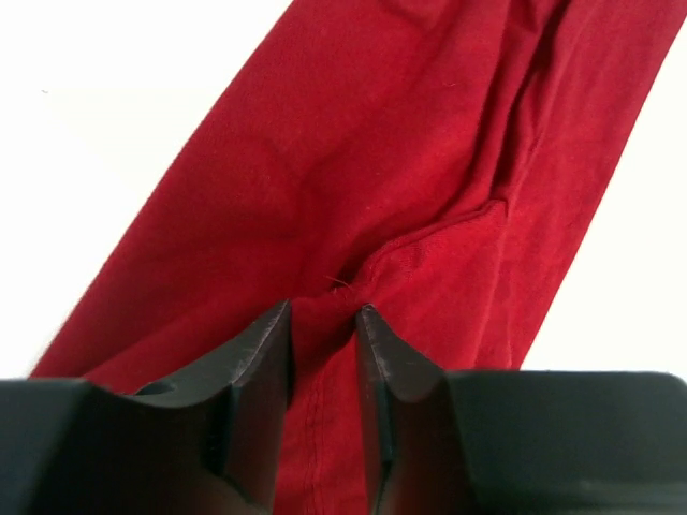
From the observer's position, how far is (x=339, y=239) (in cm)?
16.8

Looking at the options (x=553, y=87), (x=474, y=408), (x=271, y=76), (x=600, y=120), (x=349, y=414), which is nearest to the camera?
(x=474, y=408)

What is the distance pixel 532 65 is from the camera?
0.211 metres

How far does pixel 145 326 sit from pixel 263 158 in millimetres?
73

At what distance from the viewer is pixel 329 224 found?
6.65 inches

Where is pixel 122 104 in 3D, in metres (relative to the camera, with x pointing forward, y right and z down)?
(0.136, -0.071, -0.052)

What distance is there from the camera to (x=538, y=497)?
0.094ft

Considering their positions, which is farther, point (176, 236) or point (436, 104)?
point (436, 104)

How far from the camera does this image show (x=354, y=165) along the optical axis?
0.567 feet

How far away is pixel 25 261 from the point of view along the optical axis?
5.13 inches

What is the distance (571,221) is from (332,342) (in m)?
0.176

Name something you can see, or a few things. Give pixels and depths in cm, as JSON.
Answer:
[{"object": "shirt", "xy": [365, 161], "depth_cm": 17.4}]

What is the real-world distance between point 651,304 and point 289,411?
304 mm

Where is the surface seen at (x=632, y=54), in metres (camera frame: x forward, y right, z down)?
(0.257, 0.182, -0.130)

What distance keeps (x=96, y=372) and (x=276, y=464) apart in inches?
2.71

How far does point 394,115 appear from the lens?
17.9 cm

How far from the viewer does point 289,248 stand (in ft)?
0.548

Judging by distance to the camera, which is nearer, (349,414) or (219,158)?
(219,158)
